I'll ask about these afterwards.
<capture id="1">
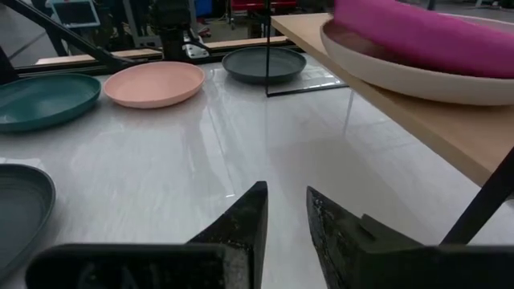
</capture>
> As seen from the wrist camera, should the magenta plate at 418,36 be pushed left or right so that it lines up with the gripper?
Left
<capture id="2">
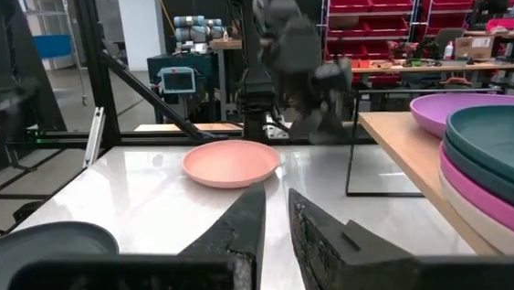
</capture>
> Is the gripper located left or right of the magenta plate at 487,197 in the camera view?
Left
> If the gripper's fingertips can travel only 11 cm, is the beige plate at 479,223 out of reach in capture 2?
Yep
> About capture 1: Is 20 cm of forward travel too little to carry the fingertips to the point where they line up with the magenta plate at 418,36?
Nope
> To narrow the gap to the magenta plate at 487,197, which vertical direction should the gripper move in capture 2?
Down
